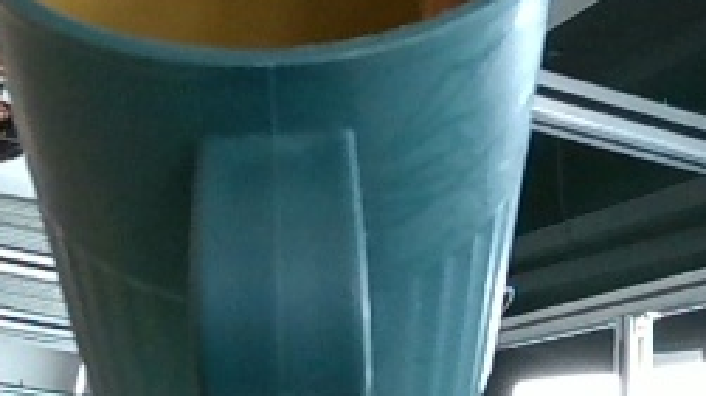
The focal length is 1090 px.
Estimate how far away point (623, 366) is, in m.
1.479
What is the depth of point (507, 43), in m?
0.129
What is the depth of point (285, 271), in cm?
11.1
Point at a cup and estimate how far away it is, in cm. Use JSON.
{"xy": [277, 158], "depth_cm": 11.9}
